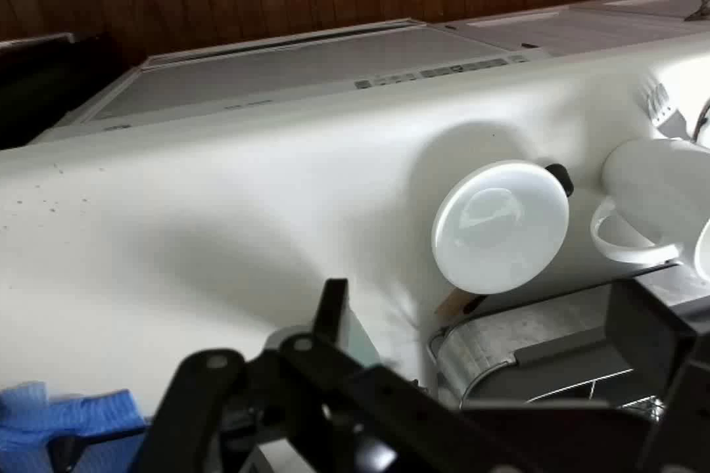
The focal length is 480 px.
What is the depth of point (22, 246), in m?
0.385
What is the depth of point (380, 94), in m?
0.424
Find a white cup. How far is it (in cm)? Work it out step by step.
Pixel: (696, 198)
Opposite edges: (683, 262), (707, 148)
Apparent span = sqrt((707 - 683)^2 + (262 - 148)^2) = 116 px
Actual span: about 9.9 cm
Depth = focal length * actual span / apparent span = 480 * 9.9 / 116 = 41.0 cm
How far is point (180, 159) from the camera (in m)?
0.386
